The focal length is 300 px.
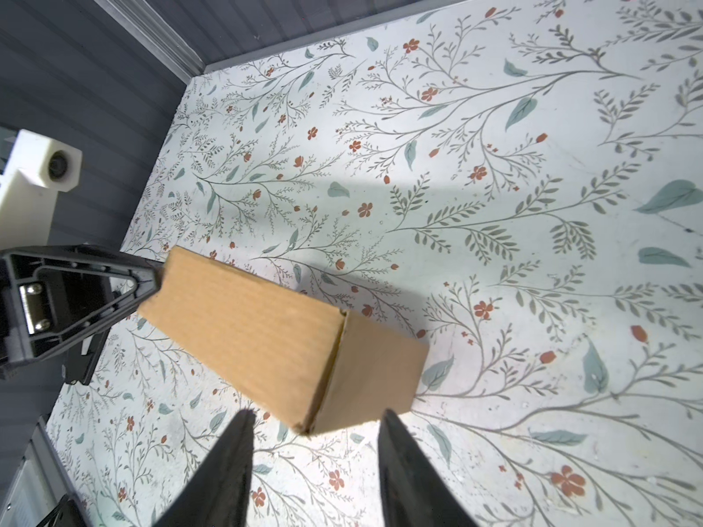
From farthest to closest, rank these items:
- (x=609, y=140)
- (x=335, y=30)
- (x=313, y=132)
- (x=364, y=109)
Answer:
(x=335, y=30)
(x=313, y=132)
(x=364, y=109)
(x=609, y=140)

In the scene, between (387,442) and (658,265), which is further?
(658,265)

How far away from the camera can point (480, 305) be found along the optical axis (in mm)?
251

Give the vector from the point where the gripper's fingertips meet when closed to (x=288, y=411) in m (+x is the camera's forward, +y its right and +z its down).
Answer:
(0.030, -0.014, 0.011)

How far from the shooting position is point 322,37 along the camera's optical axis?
1.432ft

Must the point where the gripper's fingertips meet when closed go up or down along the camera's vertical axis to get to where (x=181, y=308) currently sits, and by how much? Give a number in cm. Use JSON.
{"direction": "up", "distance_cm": 2.2}

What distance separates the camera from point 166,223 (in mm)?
485

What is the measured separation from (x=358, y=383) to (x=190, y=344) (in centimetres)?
9.7

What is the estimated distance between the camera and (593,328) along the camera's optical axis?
0.220m

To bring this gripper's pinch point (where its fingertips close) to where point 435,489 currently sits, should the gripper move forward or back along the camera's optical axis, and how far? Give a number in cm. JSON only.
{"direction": "back", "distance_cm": 2.8}

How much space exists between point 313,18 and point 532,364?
0.519 metres

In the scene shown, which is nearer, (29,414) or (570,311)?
(570,311)

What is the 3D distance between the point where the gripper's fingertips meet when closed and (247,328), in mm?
68

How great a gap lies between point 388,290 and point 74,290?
24.7 cm

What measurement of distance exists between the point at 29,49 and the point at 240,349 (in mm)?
638

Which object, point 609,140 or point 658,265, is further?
point 609,140

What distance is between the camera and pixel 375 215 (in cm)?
31.3

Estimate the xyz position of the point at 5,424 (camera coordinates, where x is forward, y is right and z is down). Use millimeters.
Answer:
(468, -624, 274)

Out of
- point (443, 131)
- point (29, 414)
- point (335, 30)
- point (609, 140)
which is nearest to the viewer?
point (609, 140)

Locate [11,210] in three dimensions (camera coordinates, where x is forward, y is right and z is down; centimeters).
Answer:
(16.8, -22.4, -3.3)

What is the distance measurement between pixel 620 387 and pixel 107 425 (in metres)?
0.589

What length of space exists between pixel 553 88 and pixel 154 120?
684 mm

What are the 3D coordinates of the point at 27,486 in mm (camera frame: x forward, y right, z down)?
(460, -566, 367)

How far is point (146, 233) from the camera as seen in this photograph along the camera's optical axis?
1.659 ft

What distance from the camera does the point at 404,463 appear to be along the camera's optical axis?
7.3 cm

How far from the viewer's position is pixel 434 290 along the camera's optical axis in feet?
0.880

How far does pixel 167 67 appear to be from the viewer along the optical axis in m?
0.586
